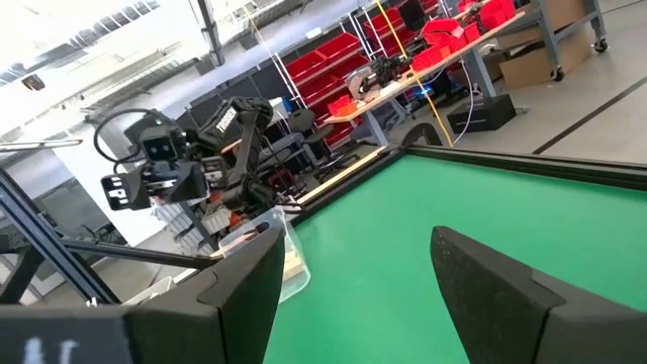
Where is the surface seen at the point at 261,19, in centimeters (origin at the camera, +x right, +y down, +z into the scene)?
(-78.5, -202.4, 399.7)

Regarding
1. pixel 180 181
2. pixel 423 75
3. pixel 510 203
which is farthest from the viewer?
pixel 423 75

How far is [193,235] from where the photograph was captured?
259.3 centimetres

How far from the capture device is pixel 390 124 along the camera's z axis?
339.8cm

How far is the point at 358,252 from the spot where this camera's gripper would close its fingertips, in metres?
0.389

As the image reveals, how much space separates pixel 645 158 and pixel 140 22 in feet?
13.358

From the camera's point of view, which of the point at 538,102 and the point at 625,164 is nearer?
the point at 625,164

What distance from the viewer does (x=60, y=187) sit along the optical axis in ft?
14.024

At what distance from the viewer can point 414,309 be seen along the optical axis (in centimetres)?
32.7

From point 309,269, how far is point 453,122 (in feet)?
9.661

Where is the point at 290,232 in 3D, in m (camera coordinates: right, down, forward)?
(-0.060, 0.084, 0.568)

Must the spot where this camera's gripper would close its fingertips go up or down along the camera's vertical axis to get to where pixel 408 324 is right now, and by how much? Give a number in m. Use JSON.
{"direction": "down", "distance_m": 0.118}

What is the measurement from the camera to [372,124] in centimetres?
278.7

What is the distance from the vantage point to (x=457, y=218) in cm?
43.0

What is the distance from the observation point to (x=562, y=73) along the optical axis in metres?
2.895

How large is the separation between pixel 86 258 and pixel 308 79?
3.328 m

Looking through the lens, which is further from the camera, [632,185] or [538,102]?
[538,102]

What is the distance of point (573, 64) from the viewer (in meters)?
2.932

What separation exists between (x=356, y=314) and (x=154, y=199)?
37.2 centimetres

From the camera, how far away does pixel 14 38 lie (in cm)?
287.6

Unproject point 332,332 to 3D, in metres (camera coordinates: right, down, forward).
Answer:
(0.008, 0.164, 0.360)

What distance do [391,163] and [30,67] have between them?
389.8 cm

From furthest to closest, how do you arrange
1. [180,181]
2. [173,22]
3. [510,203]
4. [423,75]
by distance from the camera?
[173,22], [423,75], [180,181], [510,203]

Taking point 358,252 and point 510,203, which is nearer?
point 510,203

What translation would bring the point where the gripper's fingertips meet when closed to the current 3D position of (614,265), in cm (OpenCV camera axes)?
(22.1, 4.7, 14.9)

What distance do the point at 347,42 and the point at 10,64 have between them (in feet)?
10.718

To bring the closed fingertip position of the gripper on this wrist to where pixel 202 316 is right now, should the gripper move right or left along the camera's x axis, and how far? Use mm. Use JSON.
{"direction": "left", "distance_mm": 30}
